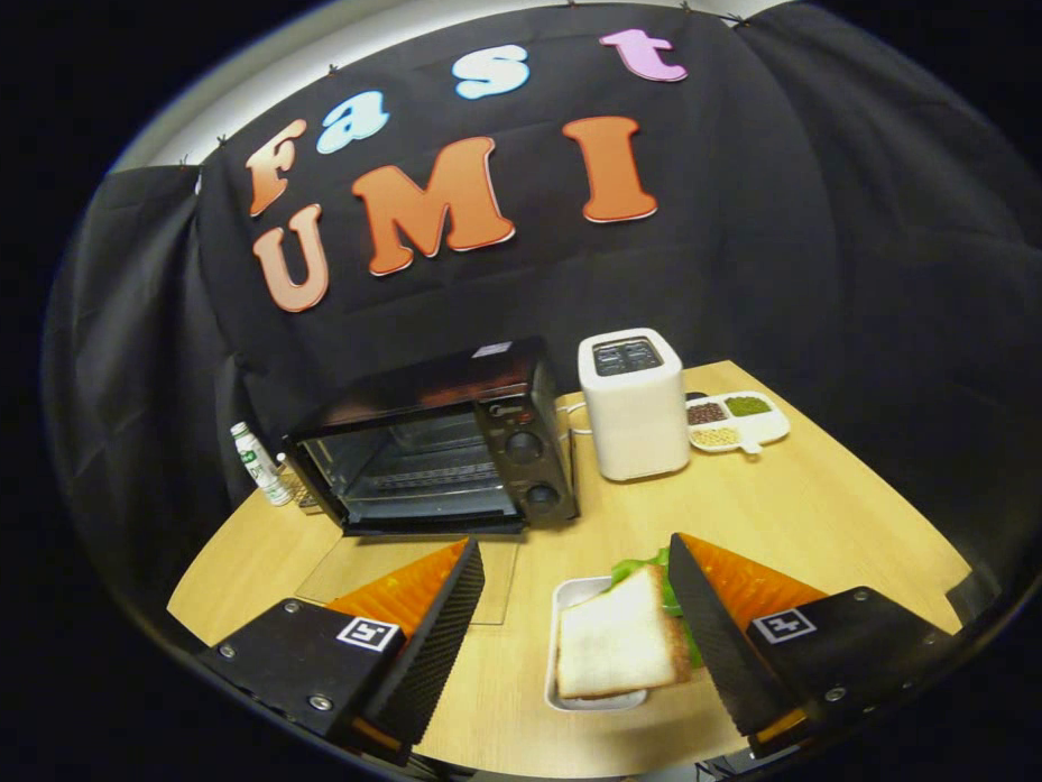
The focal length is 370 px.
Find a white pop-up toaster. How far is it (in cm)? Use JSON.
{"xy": [633, 404], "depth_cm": 39.3}
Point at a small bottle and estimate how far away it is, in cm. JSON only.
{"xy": [257, 463], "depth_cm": 46.6}
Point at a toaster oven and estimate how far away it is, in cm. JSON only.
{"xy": [441, 444], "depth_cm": 53.7}
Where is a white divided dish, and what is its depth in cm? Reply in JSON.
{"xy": [739, 420], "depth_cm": 46.6}
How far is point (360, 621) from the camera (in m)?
0.065
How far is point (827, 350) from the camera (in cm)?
75.1
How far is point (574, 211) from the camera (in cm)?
65.2
